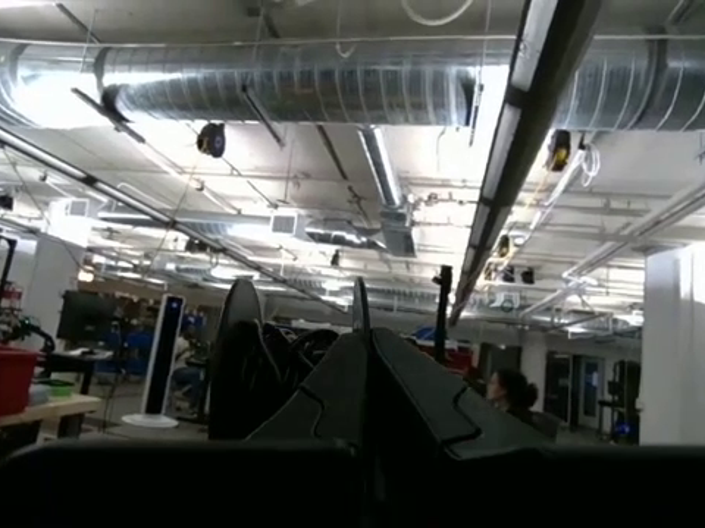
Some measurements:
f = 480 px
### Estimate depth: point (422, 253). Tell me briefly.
Depth: 18.9 feet.

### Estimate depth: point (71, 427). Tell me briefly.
Depth: 6.3 feet.

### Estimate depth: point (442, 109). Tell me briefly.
Depth: 8.5 feet.

